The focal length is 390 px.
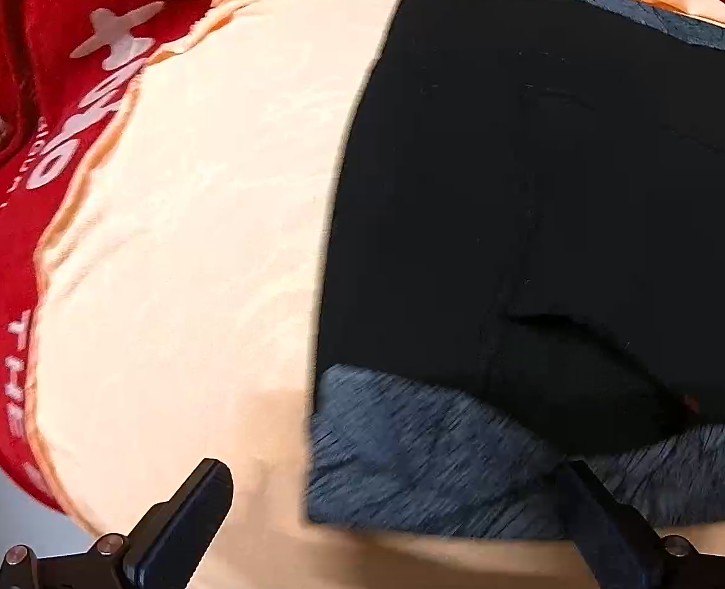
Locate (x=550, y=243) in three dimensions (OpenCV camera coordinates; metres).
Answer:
(0.058, -0.017, 0.111)

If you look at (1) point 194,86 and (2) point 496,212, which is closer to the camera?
(2) point 496,212

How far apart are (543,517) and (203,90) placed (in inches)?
12.20

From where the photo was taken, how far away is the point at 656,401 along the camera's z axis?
90 millimetres

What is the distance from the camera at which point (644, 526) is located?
0.058 m

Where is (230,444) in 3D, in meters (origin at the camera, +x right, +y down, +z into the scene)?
(-0.056, 0.061, 0.146)

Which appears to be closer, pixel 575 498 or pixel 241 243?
pixel 575 498

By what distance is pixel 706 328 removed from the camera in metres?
0.089

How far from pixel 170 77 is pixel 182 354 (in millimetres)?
257

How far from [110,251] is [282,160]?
0.119 meters

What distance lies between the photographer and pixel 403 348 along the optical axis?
113 mm

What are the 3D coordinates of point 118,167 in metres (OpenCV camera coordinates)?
(-0.174, -0.097, 0.228)

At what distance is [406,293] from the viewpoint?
0.117m

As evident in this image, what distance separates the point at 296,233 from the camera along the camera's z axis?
0.164m

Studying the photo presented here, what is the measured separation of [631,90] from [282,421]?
0.225 meters

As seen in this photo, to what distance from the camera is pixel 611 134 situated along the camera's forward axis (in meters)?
0.126

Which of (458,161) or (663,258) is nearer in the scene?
(663,258)

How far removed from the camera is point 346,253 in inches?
5.20

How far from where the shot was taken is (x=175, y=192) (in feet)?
0.647

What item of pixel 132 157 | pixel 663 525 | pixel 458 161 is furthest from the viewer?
pixel 132 157

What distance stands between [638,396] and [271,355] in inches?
5.24

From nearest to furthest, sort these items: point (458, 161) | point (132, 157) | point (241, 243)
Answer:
point (458, 161) → point (241, 243) → point (132, 157)

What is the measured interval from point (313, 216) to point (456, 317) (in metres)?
0.083
